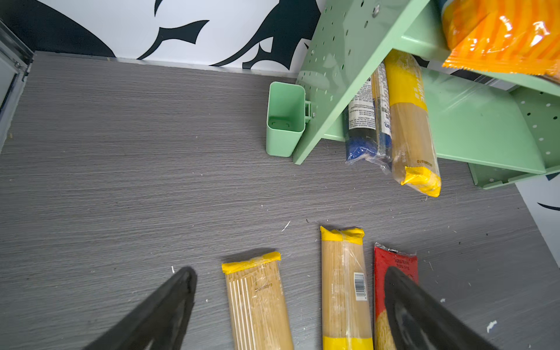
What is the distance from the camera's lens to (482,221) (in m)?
0.473

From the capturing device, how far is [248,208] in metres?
0.356

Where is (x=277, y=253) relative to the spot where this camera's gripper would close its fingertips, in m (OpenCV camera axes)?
(-0.016, 0.085, 0.235)

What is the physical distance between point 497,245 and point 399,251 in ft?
0.902

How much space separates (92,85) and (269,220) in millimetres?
410

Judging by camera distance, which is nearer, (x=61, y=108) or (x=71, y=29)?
(x=61, y=108)

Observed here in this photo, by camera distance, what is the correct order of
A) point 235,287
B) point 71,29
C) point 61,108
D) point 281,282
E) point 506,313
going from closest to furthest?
point 235,287, point 281,282, point 61,108, point 71,29, point 506,313

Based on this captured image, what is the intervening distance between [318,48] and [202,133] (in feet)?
0.855

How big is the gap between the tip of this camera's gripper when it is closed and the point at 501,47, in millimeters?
225

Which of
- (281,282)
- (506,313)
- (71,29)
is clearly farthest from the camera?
(506,313)

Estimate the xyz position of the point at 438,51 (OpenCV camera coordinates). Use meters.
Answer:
(0.131, -0.094, 0.169)

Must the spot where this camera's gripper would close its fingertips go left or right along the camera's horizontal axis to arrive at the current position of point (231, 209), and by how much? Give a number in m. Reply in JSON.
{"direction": "left", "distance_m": 0.100}

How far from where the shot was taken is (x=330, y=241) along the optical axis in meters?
0.347

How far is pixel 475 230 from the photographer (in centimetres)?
45.9

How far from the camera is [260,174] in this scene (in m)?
0.384

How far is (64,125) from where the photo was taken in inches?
13.12

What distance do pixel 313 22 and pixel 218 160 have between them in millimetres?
342

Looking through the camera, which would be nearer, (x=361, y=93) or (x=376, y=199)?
(x=361, y=93)

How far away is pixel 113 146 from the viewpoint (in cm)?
34.0

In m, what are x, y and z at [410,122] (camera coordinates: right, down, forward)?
(0.191, -0.064, 0.303)

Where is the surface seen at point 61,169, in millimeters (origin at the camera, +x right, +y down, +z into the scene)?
(-360, 3, 311)

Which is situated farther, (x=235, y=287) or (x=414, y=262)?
(x=414, y=262)

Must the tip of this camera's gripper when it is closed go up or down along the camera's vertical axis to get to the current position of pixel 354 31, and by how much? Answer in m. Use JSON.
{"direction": "up", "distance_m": 0.189}

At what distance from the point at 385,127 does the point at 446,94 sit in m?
0.236

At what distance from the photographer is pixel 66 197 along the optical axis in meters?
0.299

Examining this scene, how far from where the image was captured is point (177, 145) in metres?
0.367

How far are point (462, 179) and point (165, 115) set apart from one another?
0.714 meters
